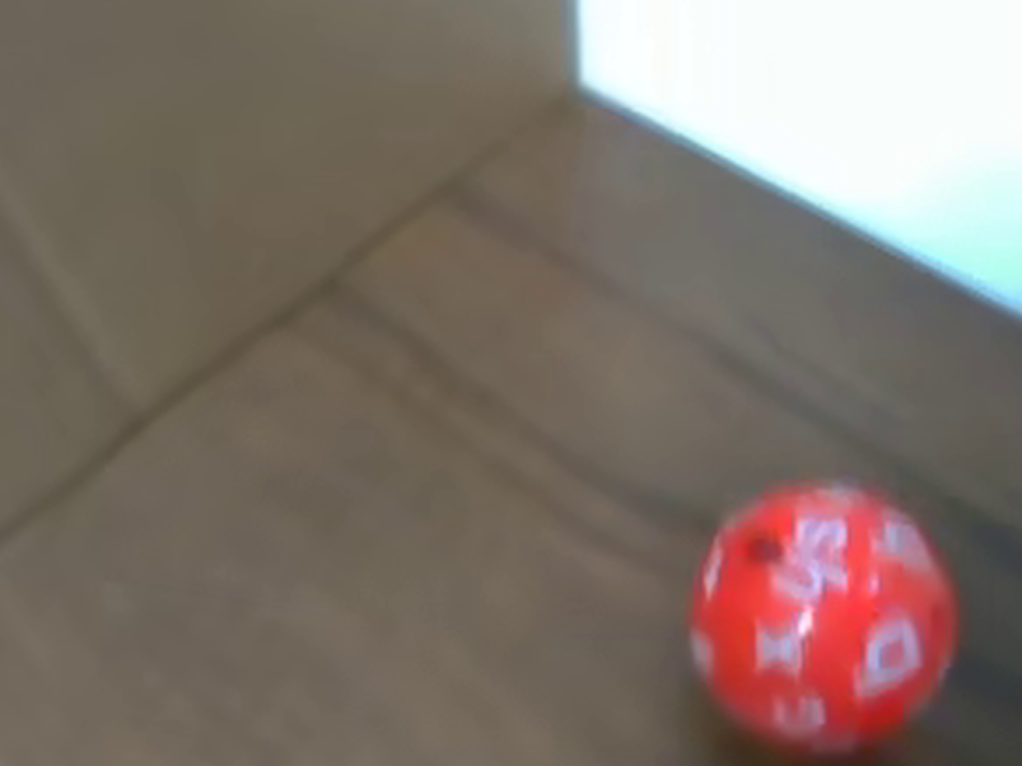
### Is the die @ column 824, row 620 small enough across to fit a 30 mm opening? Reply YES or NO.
NO

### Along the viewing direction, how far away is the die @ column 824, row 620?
The distance between the lens and the die @ column 824, row 620 is 9.9 in.

